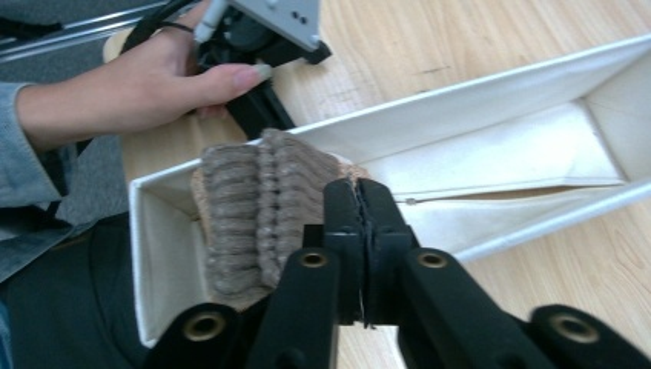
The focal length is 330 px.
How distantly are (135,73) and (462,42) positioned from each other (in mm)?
313

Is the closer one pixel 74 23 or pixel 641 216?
pixel 641 216

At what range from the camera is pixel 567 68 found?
0.804 ft

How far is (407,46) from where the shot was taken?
35.0 cm

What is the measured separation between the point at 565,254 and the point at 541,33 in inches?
9.37

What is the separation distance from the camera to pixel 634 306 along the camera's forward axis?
0.28 metres

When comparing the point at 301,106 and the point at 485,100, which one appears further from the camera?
the point at 301,106

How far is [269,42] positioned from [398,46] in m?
0.18

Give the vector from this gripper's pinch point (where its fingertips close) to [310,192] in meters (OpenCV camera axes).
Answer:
(-0.016, -0.002, 0.066)

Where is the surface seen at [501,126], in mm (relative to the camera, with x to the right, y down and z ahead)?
(168, -55, 317)

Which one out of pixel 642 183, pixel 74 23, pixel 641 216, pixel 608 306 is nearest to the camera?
pixel 642 183

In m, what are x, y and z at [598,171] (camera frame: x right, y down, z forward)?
(0.251, -0.012, 0.304)

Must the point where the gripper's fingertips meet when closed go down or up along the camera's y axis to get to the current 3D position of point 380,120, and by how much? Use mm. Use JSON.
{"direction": "up", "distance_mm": 51}

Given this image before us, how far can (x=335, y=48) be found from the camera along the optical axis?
350mm

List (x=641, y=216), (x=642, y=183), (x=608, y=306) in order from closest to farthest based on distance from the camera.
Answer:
(x=642, y=183) → (x=608, y=306) → (x=641, y=216)

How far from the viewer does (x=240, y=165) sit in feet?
0.56

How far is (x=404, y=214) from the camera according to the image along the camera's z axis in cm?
28.7

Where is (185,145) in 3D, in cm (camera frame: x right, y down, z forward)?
(-13.2, -3.6, 31.3)

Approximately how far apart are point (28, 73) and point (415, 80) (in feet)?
4.41

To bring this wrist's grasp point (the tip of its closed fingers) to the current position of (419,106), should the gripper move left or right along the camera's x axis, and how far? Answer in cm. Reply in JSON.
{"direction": "right", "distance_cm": 5.7}

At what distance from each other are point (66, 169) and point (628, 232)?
0.51 meters

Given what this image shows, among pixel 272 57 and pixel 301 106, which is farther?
pixel 301 106

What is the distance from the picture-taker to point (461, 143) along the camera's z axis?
310mm

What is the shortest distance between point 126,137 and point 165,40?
121 millimetres

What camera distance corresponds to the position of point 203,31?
0.23 m

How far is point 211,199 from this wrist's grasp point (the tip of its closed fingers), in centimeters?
8.4

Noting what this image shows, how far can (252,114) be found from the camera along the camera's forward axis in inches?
9.91
